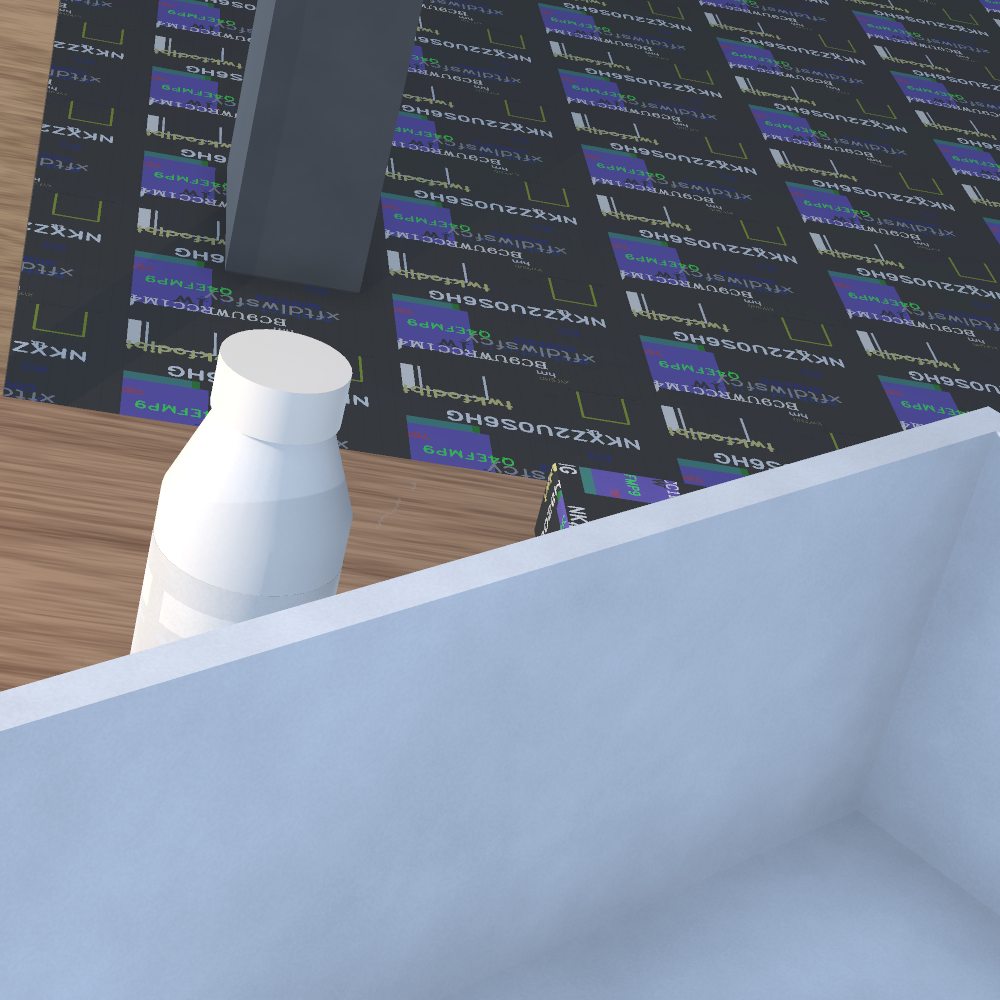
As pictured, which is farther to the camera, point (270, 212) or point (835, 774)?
point (270, 212)

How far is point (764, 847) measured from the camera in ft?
2.08

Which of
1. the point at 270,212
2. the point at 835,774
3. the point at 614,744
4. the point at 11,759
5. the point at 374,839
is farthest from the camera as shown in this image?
the point at 270,212

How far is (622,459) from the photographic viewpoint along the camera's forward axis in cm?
228.6

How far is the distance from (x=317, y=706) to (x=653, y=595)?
0.312 feet

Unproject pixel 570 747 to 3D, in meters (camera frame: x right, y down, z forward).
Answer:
(0.015, 0.054, 0.540)

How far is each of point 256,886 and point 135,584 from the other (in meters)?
0.21

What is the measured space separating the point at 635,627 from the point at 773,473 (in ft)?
0.17

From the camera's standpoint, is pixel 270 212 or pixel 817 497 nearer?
pixel 817 497

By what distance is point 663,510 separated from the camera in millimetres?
530

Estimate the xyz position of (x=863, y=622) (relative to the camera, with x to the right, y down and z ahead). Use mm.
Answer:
(89, 30, 607)

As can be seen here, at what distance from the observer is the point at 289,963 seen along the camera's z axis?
0.51 metres

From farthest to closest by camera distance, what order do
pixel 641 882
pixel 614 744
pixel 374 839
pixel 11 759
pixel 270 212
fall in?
1. pixel 270 212
2. pixel 641 882
3. pixel 614 744
4. pixel 374 839
5. pixel 11 759

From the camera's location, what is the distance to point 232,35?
9.963ft

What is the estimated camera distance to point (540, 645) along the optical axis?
1.677 feet

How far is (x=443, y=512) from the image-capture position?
758 mm

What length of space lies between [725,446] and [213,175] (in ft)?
2.18

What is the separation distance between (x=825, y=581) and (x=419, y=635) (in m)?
0.14

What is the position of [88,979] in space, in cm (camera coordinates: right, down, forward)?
(-7.7, 9.0, 46.2)

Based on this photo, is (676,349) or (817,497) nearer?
(817,497)

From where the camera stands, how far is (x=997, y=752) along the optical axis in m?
0.62

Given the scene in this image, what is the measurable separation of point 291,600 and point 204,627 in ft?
0.07

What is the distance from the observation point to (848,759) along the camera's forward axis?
0.64 metres
